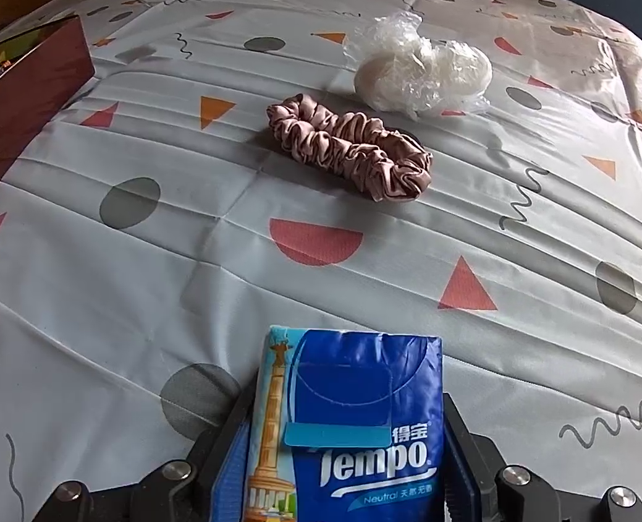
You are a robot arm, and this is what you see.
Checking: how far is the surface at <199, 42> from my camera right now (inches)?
The distance between the lens and the surface at <199, 42> is 10.0 inches.
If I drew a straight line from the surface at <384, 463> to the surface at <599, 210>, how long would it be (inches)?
The estimated distance from the surface at <599, 210> to the surface at <384, 463> is 7.8 inches.
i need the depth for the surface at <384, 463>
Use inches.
Judging by eye, the surface at <384, 463> is 3.2 inches from the camera.
